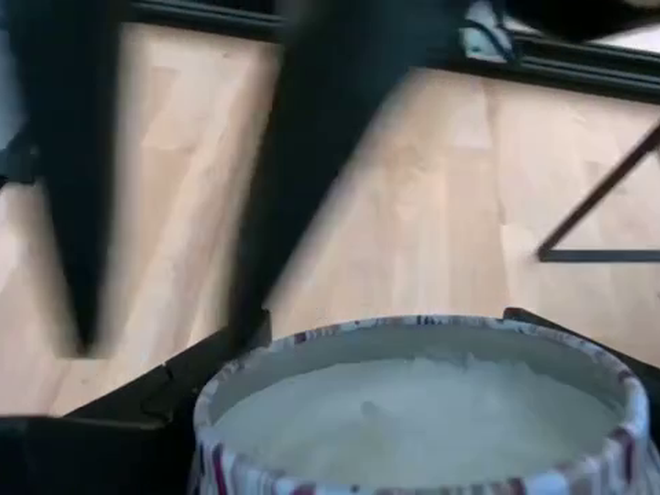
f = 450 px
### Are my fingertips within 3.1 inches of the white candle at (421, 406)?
Yes

